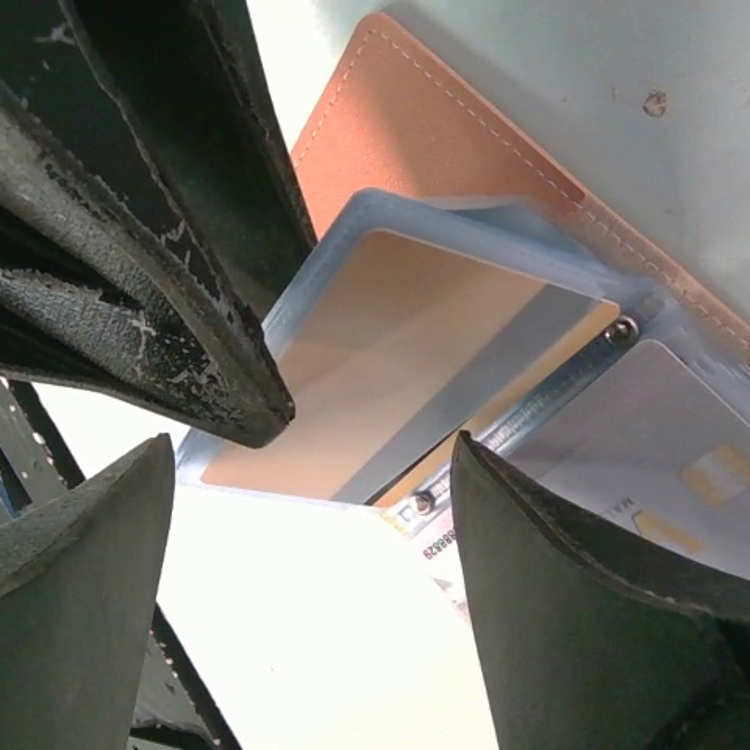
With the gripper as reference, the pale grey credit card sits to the right.
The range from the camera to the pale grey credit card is 12.7cm.
